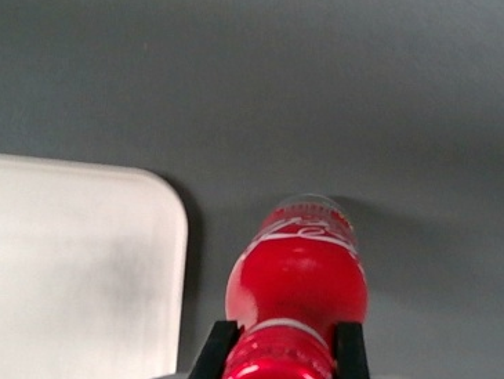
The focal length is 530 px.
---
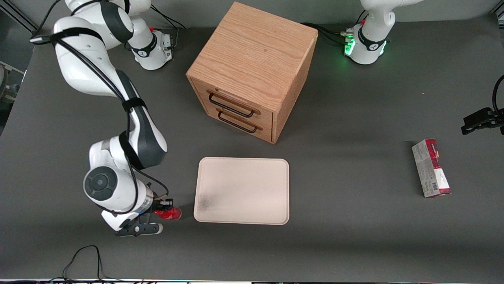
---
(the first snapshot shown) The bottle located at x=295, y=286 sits 0.161 m from the camera.
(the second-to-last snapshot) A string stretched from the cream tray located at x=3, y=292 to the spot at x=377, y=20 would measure 0.287 m.
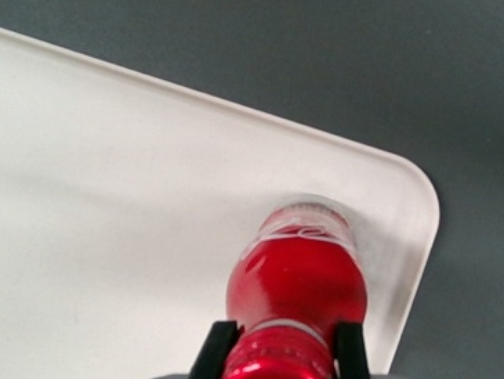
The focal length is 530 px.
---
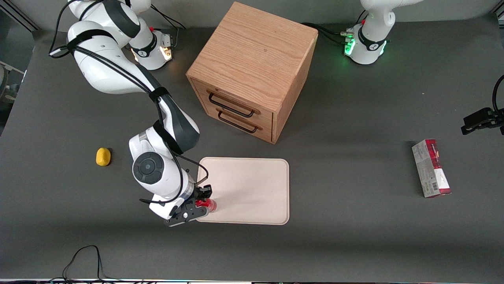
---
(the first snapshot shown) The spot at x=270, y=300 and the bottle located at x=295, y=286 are 0.009 m apart.
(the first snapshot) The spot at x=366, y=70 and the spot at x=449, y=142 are 0.068 m apart.
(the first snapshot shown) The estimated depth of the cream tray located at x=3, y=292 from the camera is 0.354 m.
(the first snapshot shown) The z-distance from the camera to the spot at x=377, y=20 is 0.313 m.
